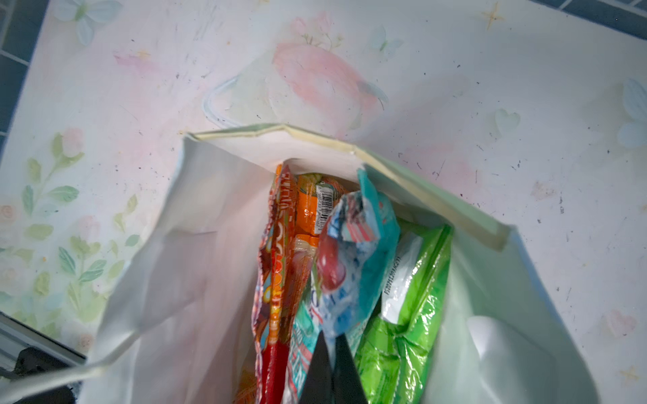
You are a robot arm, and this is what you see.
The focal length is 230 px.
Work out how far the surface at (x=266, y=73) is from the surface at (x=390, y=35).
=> Roughly 18.9cm.
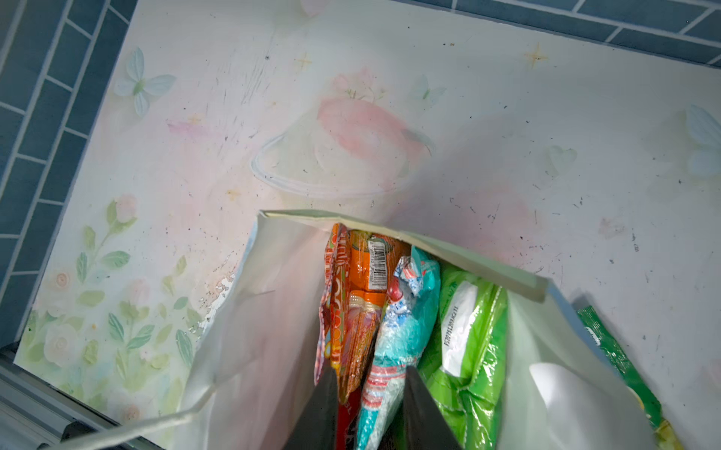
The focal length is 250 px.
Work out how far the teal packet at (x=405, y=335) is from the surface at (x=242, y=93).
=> Roughly 43.0cm.
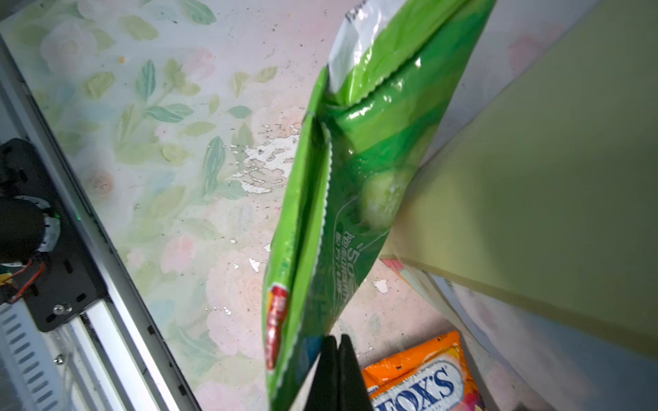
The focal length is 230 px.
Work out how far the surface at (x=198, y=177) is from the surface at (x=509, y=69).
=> Roughly 39.9cm.
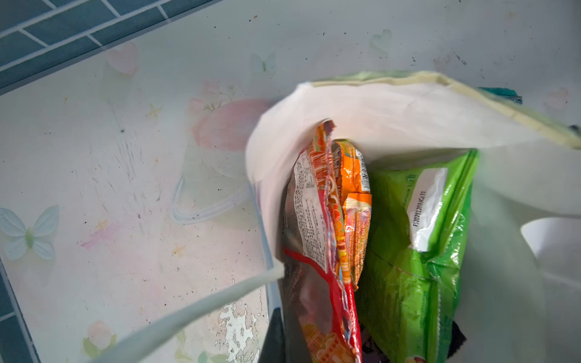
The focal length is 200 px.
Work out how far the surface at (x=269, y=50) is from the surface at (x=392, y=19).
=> Roughly 20.3cm.
